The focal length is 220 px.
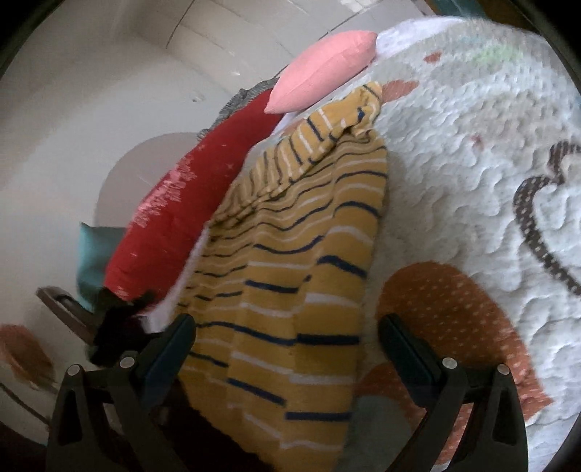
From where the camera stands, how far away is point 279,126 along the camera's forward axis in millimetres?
836

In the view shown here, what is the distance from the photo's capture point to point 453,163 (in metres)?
0.118

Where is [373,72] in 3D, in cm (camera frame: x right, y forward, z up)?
(18.7, 33.9, 38.0)

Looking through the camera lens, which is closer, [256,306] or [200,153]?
[256,306]

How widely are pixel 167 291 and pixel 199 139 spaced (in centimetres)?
80.1

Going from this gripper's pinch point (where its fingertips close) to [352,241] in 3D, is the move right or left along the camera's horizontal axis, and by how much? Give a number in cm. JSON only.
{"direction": "right", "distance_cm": 3.7}

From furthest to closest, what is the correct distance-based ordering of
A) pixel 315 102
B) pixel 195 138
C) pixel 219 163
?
pixel 195 138 → pixel 219 163 → pixel 315 102

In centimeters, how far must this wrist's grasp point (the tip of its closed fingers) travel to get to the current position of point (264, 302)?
3.5

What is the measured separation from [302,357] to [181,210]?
62.1 cm

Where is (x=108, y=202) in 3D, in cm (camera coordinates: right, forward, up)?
(-118.2, 110.4, 31.4)

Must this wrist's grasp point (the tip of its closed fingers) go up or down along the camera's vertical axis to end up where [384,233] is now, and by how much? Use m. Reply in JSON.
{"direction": "up", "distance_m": 0.047}

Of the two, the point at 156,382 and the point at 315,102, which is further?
the point at 315,102

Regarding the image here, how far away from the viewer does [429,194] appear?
0.125 m

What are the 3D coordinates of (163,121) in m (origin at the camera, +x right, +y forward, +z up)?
(-1.042, 1.449, 1.092)

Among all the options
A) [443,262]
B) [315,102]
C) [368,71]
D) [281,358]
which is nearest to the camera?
[443,262]

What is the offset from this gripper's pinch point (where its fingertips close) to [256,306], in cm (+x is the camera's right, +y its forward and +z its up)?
(-2.3, 3.0, -0.5)

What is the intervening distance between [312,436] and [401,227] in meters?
0.134

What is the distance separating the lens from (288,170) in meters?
0.292

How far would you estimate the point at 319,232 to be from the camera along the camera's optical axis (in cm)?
17.6

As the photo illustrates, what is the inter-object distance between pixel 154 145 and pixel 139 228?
123.7 cm

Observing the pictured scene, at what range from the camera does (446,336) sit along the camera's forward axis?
77mm

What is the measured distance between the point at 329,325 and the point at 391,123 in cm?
22.5

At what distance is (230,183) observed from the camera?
26.90 inches

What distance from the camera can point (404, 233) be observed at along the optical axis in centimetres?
12.7

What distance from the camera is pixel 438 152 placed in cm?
13.4

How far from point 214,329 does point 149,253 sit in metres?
0.480

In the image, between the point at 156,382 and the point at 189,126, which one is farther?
the point at 189,126
